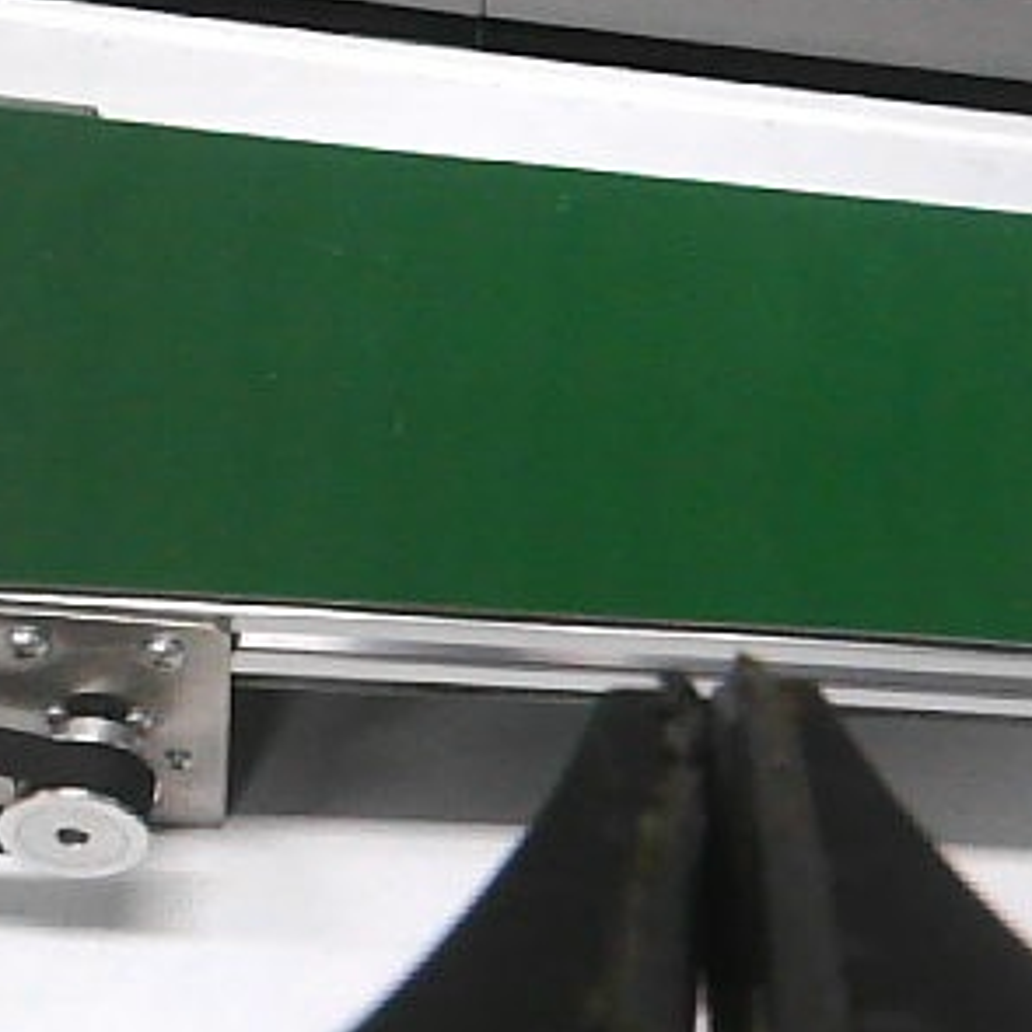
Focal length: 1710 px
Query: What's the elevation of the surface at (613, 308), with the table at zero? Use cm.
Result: 6.9cm
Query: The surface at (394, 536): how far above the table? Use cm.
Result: 6.9cm
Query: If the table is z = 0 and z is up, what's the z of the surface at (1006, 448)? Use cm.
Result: 6.9cm
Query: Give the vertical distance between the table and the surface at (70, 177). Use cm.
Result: 6.8cm
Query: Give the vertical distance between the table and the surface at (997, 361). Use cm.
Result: 6.9cm
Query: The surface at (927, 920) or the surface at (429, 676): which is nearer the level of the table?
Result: The surface at (429, 676)
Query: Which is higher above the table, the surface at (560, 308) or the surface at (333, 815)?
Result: The surface at (560, 308)
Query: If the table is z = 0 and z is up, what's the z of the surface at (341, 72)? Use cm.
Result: 0.0cm
